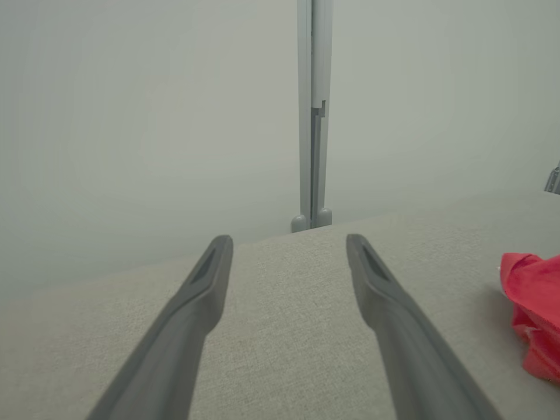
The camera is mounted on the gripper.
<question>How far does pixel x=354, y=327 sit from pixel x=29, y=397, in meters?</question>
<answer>0.249 m</answer>
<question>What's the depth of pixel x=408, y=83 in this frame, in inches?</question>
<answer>26.5 in</answer>
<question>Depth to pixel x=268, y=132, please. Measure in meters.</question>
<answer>0.613 m</answer>
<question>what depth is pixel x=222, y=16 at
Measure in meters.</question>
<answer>0.510 m</answer>
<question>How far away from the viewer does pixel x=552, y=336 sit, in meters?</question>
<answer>0.178 m</answer>
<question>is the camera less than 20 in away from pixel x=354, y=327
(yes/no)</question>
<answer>Yes</answer>
